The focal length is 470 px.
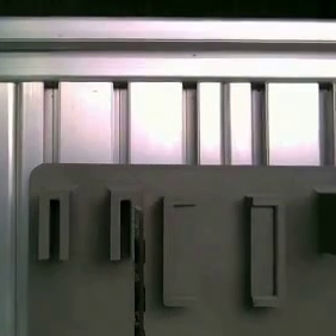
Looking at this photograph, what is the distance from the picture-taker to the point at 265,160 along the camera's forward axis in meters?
0.28

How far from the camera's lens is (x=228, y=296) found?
265 mm

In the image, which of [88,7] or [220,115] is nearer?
[220,115]

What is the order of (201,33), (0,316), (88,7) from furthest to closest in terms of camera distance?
(88,7) → (201,33) → (0,316)

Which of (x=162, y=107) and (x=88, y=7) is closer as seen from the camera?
(x=162, y=107)

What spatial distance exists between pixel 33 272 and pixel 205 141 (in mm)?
121

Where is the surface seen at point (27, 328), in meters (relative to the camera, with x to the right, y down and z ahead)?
(-0.078, 0.089, 0.253)

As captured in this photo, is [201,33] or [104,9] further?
[104,9]

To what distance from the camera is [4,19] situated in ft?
0.84

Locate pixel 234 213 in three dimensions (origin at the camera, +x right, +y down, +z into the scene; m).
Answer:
(0.036, 0.025, 0.267)

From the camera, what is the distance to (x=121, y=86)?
0.27 meters

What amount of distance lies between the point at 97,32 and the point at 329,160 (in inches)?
5.97

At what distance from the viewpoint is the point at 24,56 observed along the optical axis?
260 mm

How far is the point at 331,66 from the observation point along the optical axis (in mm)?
286

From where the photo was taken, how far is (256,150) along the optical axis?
0.913 ft

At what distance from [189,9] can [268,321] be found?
2.981 feet

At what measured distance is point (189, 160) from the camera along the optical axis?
27.3 centimetres

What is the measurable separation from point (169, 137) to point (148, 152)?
0.01 metres

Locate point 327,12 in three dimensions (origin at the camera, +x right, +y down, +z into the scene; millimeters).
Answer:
(354, -350, 1112)

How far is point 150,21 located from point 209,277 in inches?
5.79

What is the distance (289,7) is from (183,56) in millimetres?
914

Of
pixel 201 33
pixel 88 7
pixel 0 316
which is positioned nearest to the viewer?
pixel 0 316

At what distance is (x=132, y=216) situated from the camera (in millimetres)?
237
